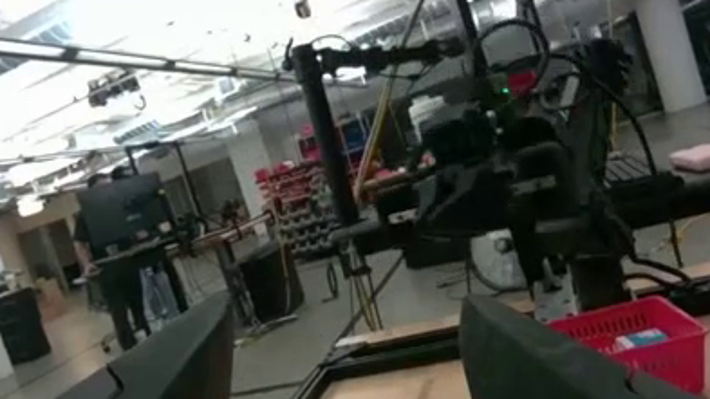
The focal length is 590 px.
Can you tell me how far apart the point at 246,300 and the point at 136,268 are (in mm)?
740

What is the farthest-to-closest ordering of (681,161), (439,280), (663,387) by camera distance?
(439,280)
(681,161)
(663,387)

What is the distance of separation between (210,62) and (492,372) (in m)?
5.04

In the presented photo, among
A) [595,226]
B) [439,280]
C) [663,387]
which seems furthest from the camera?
[439,280]

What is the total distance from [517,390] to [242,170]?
4783mm

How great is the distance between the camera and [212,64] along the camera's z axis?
4786 mm

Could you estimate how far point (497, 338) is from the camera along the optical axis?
3.58 inches

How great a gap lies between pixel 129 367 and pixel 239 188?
15.533 feet

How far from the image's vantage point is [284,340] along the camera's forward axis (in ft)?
11.04

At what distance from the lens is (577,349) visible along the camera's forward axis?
0.272 ft

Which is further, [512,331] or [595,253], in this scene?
[595,253]

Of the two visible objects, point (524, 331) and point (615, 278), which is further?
point (615, 278)

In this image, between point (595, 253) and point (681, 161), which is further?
point (681, 161)

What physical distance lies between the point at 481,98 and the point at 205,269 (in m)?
3.87

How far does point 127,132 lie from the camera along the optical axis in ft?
15.92

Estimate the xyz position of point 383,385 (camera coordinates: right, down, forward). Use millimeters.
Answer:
(34, 232, 729)

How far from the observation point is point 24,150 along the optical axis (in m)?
4.68

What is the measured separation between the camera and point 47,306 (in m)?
4.75

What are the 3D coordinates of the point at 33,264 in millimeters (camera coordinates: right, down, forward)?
(-2773, 559, 4758)

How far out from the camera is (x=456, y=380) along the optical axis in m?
0.69

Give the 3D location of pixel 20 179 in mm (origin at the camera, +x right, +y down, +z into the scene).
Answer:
(-2833, -171, 4684)

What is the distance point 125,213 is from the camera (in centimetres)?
365.5

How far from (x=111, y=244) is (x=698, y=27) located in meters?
4.57
